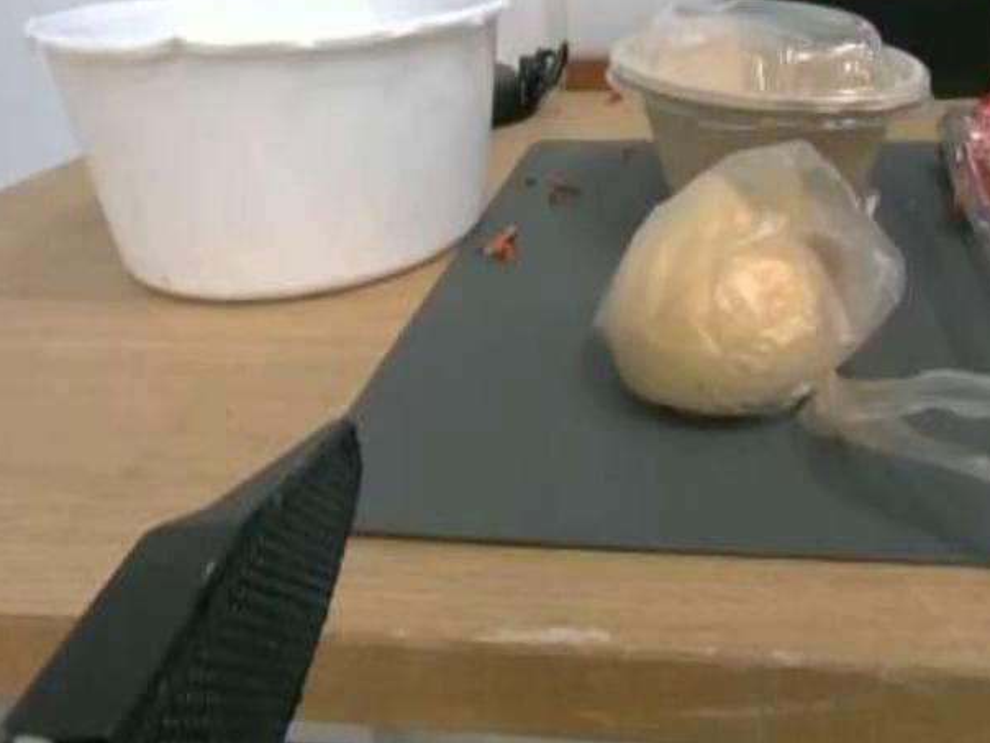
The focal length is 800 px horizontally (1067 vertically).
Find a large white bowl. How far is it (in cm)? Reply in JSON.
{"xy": [284, 140], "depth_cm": 33.6}
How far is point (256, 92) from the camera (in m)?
0.323
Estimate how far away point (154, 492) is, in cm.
25.8
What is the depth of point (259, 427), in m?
0.287
